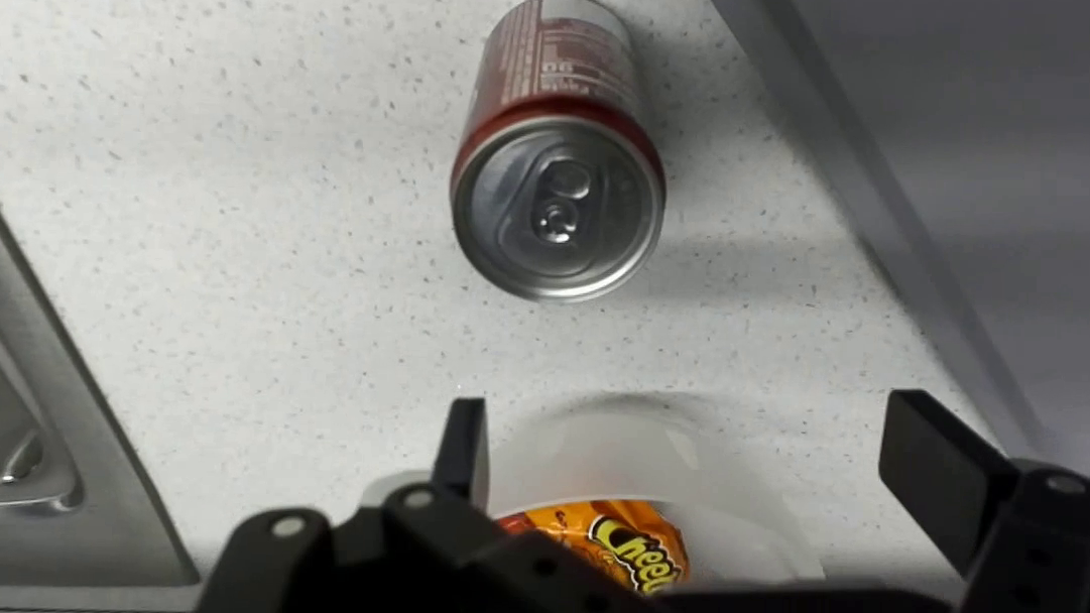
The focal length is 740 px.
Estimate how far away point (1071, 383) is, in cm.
35.5
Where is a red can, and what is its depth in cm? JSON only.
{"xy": [555, 148], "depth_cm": 17.3}
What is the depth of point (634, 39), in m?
0.259
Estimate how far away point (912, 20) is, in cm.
25.0
